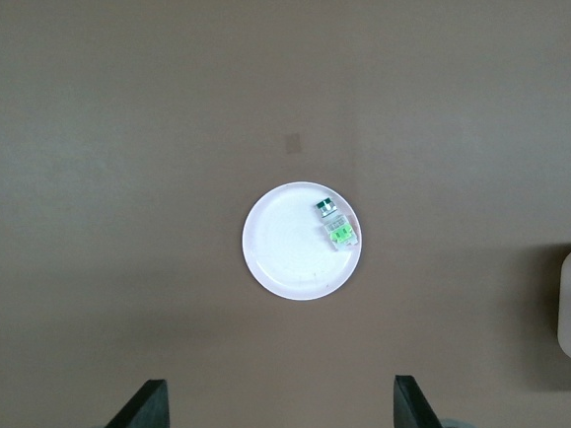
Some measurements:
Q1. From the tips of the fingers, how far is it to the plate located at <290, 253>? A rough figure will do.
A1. 45cm

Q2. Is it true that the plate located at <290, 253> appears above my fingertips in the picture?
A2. yes

